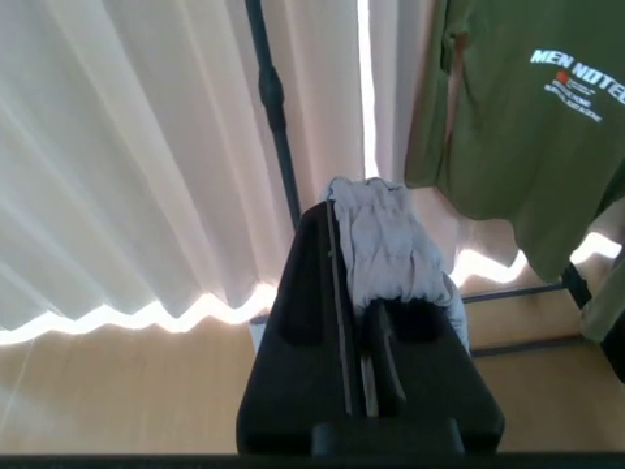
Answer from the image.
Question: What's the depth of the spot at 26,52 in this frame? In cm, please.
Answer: 69.5 centimeters.

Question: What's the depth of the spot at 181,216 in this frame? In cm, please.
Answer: 102.9 centimeters.

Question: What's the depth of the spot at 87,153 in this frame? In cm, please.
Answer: 86.6 centimeters.

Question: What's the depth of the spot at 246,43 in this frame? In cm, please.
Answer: 71.0 centimeters.

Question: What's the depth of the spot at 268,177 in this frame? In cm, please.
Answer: 93.2 centimeters.

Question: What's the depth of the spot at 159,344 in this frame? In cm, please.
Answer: 133.5 centimeters.

